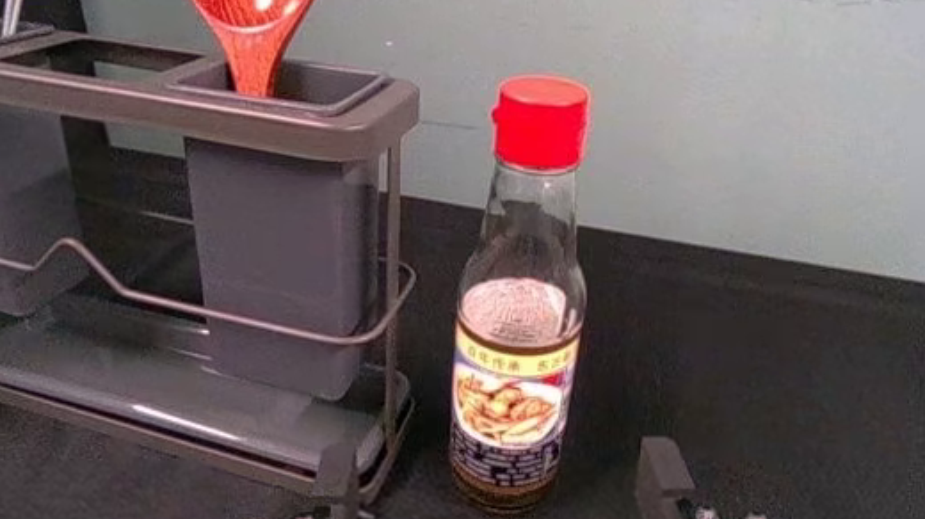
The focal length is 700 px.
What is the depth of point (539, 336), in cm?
24.4
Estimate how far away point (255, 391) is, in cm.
31.7
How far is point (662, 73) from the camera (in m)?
0.751
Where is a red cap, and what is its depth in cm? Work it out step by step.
Location: (541, 114)
Opposite edges: (497, 123), (586, 123)
Span in pixels = 586 − 497 = 89 px
Real span ≈ 2.8 cm
Distance = focal length × real span / span in pixels = 700 × 2.8 / 89 = 22.0 cm
